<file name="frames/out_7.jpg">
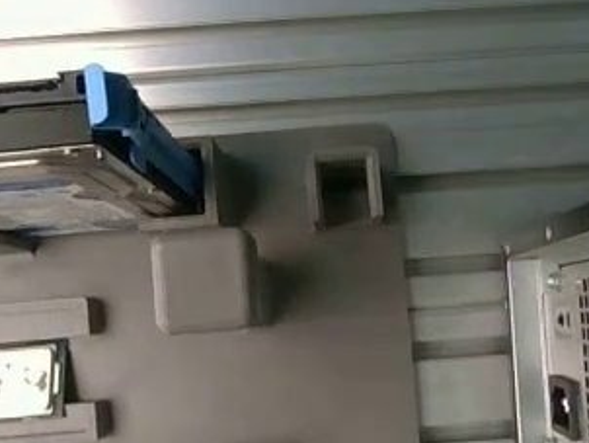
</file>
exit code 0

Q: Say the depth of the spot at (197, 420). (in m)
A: 0.354m
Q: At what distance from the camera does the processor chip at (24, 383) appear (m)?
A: 0.352m
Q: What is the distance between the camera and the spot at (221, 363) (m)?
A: 0.356m
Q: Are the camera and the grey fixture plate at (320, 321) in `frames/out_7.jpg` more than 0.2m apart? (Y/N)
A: Y
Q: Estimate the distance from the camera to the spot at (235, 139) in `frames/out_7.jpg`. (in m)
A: 0.367m
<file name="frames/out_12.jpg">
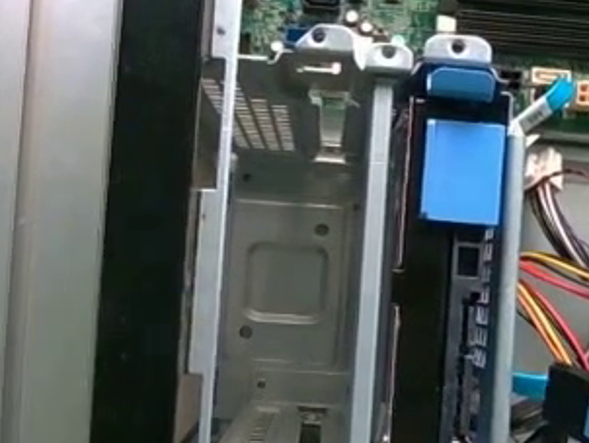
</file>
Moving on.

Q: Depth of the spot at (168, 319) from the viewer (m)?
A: 0.180m
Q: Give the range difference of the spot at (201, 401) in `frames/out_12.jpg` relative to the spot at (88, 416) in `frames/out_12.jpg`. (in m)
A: -0.170m
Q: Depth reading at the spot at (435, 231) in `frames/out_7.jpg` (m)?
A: 0.364m
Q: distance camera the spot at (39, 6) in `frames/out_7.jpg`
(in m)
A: 0.389m
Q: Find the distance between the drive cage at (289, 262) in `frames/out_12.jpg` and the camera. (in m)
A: 0.350m
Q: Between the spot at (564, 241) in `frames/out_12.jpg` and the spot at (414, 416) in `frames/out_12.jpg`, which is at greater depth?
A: The spot at (564, 241) in `frames/out_12.jpg`
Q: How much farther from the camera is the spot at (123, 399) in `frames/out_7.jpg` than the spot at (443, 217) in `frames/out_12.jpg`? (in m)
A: 0.162m
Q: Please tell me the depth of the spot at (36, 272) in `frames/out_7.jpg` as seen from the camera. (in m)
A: 0.366m
